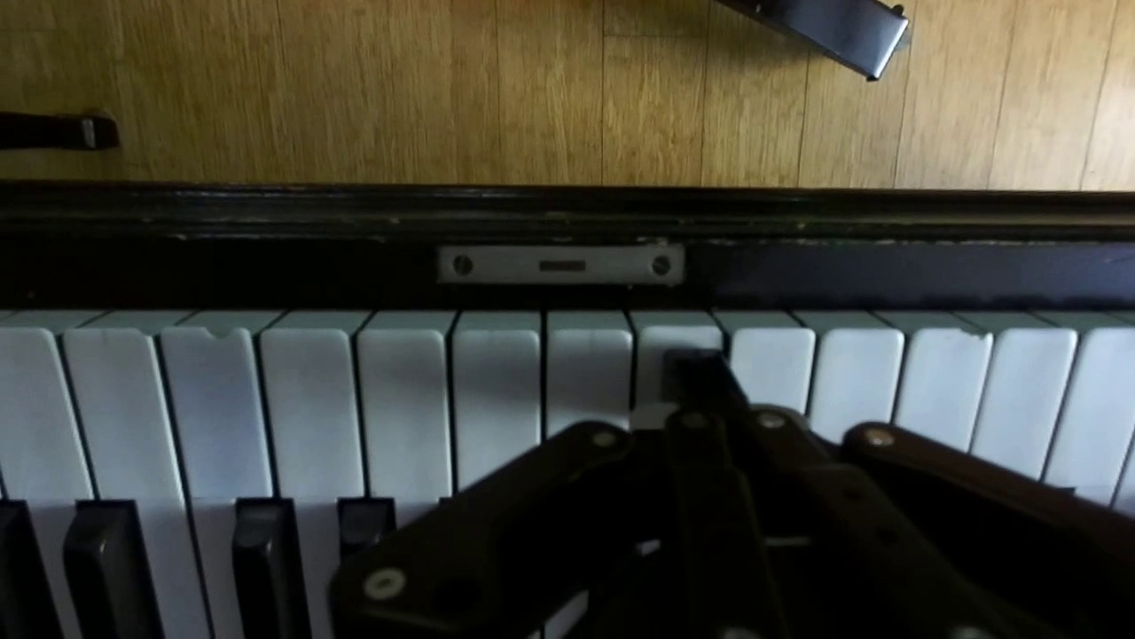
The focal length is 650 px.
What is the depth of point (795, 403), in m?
0.173
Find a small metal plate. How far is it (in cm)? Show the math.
Pixel: (471, 264)
Endpoints: (438, 265), (684, 265)
Span in pixels = 684 - 438 = 246 px
Actual span ~ 6.8 cm
Depth = focal length * actual span / span in pixels = 650 * 6.8 / 246 = 18.0 cm
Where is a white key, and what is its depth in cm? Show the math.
Pixel: (494, 335)
Endpoints: (454, 400), (540, 400)
Span in pixels = 540 - 454 = 86 px
Actual span ~ 2.2 cm
Depth = focal length * actual span / span in pixels = 650 * 2.2 / 86 = 16.6 cm
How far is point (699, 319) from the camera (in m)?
0.174
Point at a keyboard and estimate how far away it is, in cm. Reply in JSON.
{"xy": [183, 411], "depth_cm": 16.5}
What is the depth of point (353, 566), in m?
0.088
